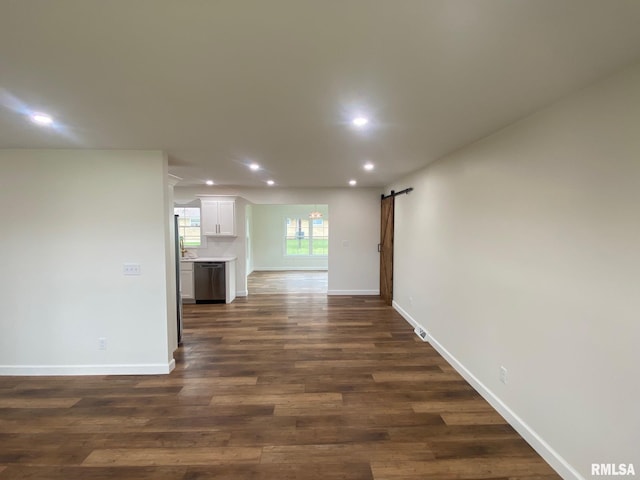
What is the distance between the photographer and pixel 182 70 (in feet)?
5.02

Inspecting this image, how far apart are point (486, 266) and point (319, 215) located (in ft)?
24.3

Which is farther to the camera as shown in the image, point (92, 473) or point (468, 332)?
point (468, 332)

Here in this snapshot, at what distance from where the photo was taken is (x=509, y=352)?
2.41 metres

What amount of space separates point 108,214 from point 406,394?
3665 millimetres

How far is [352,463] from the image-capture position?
1.99m

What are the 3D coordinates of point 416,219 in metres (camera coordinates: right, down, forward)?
(1.56, -0.33, 4.61)

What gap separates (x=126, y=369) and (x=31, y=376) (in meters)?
1.02

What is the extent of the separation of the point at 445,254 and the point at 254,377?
270 cm

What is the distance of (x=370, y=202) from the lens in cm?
668

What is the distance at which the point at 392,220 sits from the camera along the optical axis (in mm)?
5891

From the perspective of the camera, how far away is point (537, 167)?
211 cm

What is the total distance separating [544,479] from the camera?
1857 mm

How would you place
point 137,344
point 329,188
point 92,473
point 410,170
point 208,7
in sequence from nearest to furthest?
1. point 208,7
2. point 92,473
3. point 137,344
4. point 410,170
5. point 329,188

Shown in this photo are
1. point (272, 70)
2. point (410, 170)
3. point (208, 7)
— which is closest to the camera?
point (208, 7)

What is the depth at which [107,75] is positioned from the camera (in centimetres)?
158

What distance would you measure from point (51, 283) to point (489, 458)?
4440mm

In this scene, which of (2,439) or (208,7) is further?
(2,439)

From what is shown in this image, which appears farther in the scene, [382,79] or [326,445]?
[326,445]

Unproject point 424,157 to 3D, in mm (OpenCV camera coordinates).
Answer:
(1329, -1049, 3621)

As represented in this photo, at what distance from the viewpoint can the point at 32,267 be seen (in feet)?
10.2

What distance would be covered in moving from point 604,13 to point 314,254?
9818 millimetres

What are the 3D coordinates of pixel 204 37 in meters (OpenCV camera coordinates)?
(-0.51, -0.90, 1.26)
